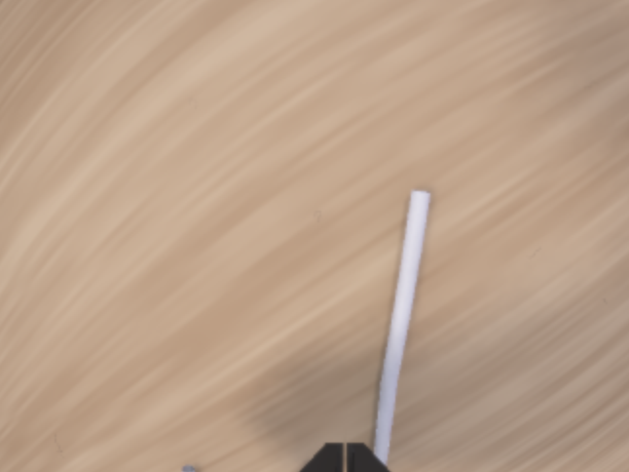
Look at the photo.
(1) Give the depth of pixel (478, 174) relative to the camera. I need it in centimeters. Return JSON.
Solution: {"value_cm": 10}
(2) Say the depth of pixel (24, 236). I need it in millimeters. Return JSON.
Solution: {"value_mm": 112}
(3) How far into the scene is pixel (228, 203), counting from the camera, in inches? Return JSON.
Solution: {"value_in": 4}
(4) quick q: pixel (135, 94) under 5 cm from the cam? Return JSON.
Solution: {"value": false}
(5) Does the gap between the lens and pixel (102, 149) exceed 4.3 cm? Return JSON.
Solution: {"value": true}
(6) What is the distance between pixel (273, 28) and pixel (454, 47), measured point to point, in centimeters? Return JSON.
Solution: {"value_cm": 5}
